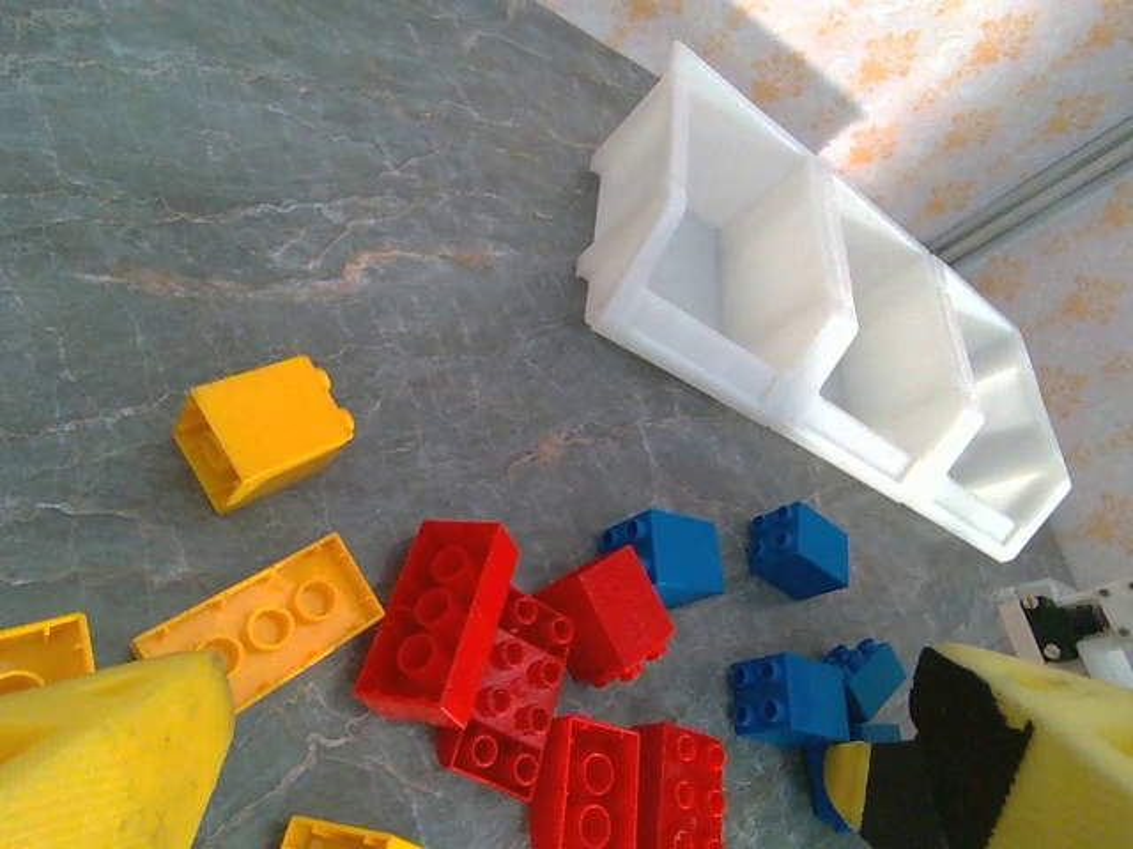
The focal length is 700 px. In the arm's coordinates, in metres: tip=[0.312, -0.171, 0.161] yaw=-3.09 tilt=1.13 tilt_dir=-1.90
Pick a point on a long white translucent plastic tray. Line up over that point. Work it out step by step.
Long white translucent plastic tray: pixel (737, 266)
Where the gripper would land: (253, 767)
Gap right in the picture ≈ 0.230 m
Gap up in the picture ≈ 0.304 m
Picture right, in the arm's axes = (cos(yaw), sin(yaw)) = (cos(-3.09), sin(-3.09)) = (-0.999, -0.052)
Picture up, in the arm's axes = (-sin(yaw), cos(yaw)) = (0.052, -0.999)
Move = gap right × picture right + gap up × picture up = 0.230 × (-0.999, -0.052) + 0.304 × (0.052, -0.999) = (-0.214, -0.316) m
New position = tip + move = (0.312, -0.171) + (-0.214, -0.316) = (0.098, -0.487) m
Distance to move = √((-0.214)² + (-0.316)²) = 0.382 m
Already lined up (within 0.02 m)? 0.382 ≥ 0.02, so no
